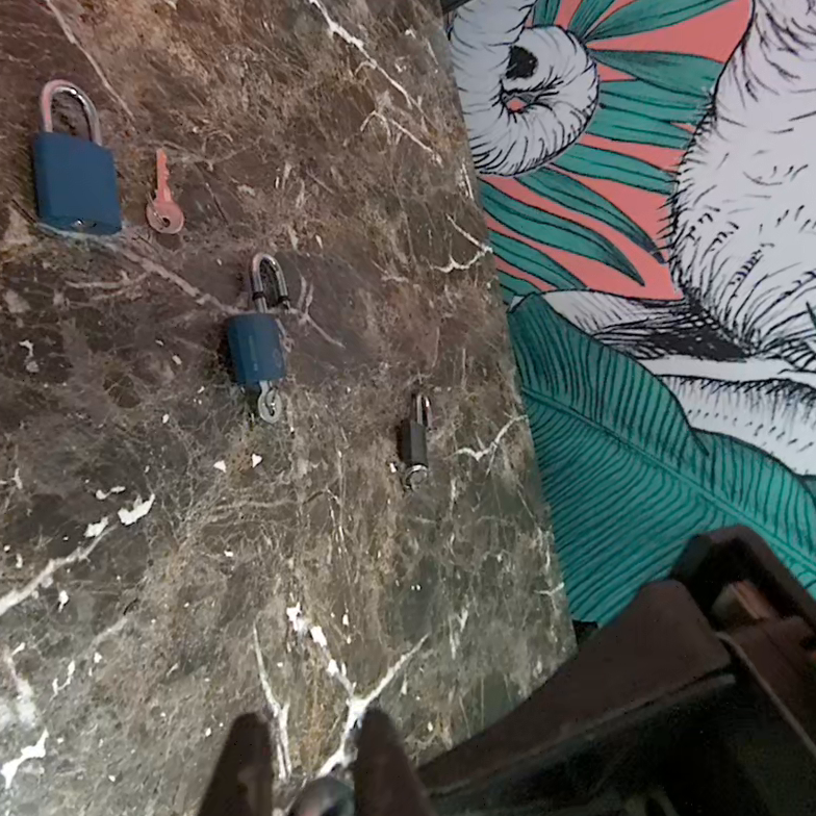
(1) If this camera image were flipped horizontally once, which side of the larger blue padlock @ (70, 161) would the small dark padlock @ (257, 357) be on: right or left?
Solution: left
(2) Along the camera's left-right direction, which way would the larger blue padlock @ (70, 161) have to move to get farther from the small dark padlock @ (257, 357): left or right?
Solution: left
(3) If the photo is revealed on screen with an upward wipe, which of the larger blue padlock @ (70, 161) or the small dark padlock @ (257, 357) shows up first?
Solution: the small dark padlock
